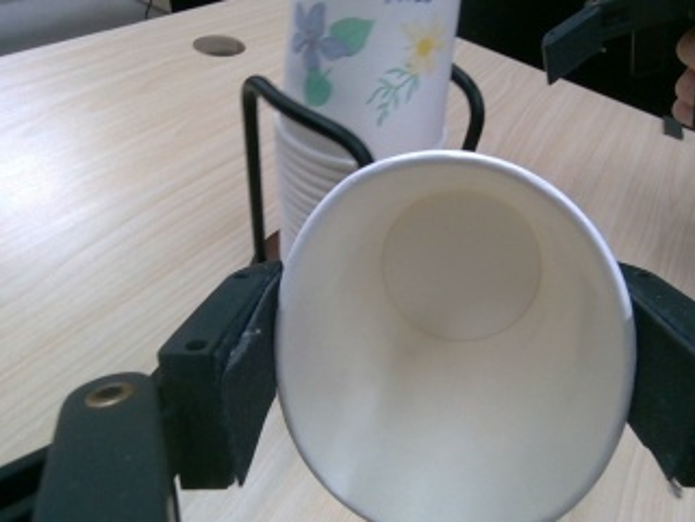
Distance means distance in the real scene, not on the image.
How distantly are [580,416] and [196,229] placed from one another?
0.261 m

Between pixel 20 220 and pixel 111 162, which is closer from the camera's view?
pixel 20 220

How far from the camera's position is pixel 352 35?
14.8 cm

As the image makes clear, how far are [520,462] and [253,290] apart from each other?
0.195 ft

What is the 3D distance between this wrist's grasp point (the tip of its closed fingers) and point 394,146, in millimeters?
78

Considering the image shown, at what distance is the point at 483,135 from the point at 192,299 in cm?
29.3

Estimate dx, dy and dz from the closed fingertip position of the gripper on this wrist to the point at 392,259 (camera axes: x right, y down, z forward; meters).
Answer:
(-0.009, -0.008, 0.009)

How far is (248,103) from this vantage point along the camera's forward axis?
190 millimetres

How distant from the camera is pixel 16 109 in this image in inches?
14.41

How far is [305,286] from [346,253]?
1.3 centimetres

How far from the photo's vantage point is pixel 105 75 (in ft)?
1.364

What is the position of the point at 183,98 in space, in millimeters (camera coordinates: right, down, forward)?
(-135, -134, 404)

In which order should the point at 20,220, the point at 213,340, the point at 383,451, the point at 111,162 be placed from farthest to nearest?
the point at 111,162, the point at 20,220, the point at 383,451, the point at 213,340

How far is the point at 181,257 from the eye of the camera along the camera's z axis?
28.4cm

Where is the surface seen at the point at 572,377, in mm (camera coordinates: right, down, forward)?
(44, 23, 89)

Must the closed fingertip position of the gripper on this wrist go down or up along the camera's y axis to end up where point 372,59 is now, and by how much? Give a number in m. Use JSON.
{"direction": "up", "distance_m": 0.072}

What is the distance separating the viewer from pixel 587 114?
48.4cm

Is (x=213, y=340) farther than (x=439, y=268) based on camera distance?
No

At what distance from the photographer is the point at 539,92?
50.3 cm

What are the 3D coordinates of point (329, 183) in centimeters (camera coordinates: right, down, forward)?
(-0.7, -3.0, 18.4)

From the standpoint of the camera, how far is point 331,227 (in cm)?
9.0

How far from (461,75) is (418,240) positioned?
0.375 ft

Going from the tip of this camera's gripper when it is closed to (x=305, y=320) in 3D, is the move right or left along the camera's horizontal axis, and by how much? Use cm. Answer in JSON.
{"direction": "left", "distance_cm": 2.8}

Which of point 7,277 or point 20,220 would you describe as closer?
point 7,277

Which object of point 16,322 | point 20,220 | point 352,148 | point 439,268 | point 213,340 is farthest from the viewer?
point 20,220

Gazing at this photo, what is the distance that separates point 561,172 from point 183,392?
40.0 cm

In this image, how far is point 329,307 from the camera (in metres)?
0.100
